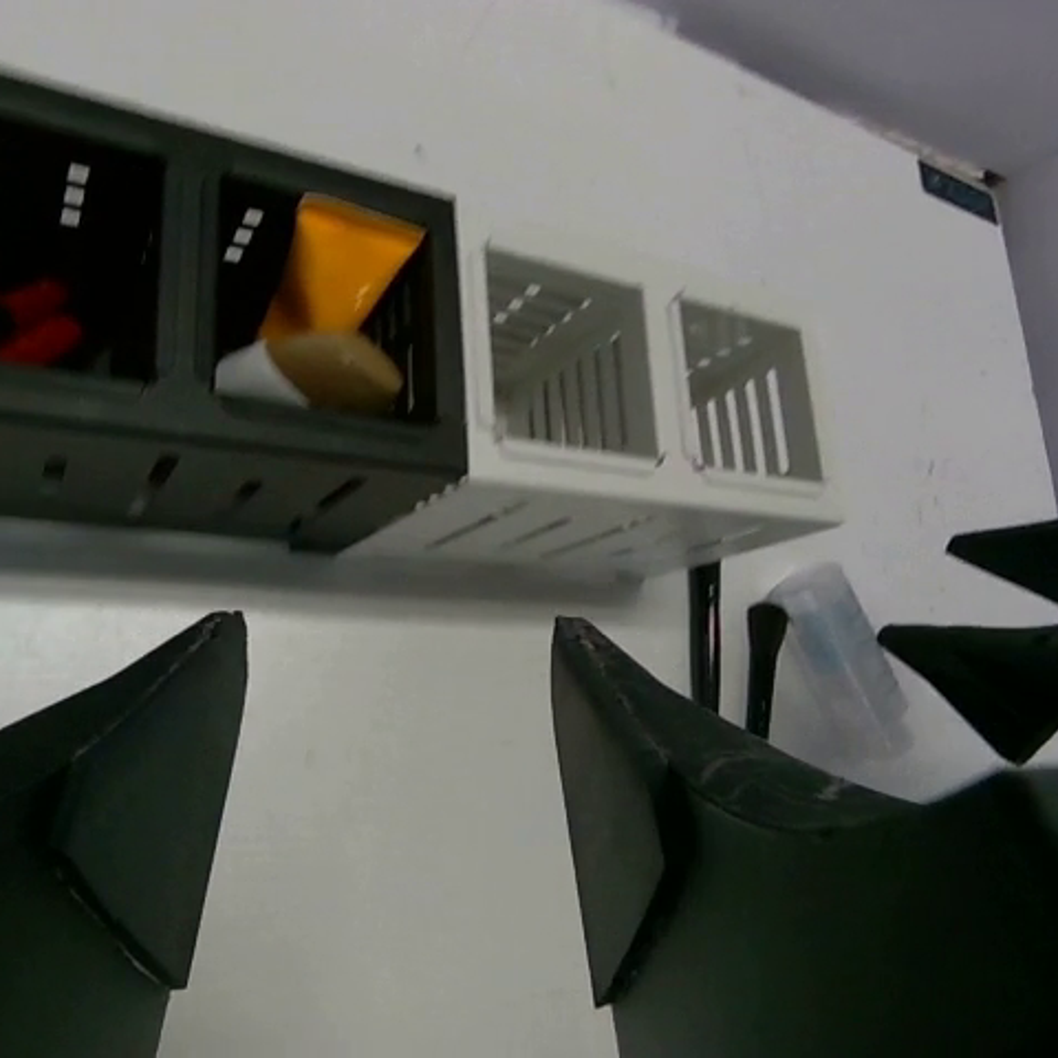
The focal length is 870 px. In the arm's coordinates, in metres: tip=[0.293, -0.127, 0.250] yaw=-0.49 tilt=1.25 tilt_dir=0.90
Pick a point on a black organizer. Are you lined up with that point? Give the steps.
Black organizer: at (122, 439)
Going straight down, the gripper lands at: (132, 735)
Error right in the image: about -0.034 m
Error up in the image: about 0.070 m
Image right, in the arm's axes = (cos(yaw), sin(yaw)) = (cos(-0.49), sin(-0.49)) = (0.882, -0.471)
Image up, in the arm's axes = (-sin(yaw), cos(yaw)) = (0.471, 0.882)
Move = error right * image right + error up * image up = -0.034 * (0.882, -0.471) + 0.070 * (0.471, 0.882) = (0.003, 0.078) m
Goal = tip + move = (0.293, -0.127) + (0.003, 0.078) = (0.296, -0.049) m
Length of the move = sqrt(0.003^2 + 0.078^2) = 0.078 m
Lined up (within 0.02 m)? 0.078 >= 0.02, so no
